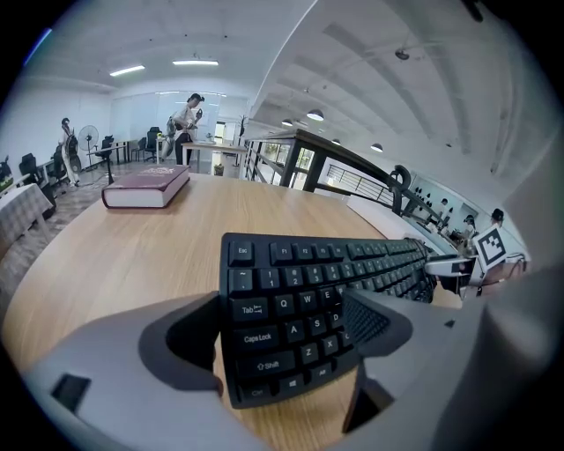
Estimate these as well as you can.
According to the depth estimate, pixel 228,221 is 24 centimeters from the camera.
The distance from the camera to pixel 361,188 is 613 centimeters.
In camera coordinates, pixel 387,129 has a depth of 389 centimeters.
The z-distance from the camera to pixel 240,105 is 357 centimeters.
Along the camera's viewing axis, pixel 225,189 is 37 centimeters out.
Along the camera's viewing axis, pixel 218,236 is 20 centimeters out.
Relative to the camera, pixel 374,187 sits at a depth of 545 centimeters.
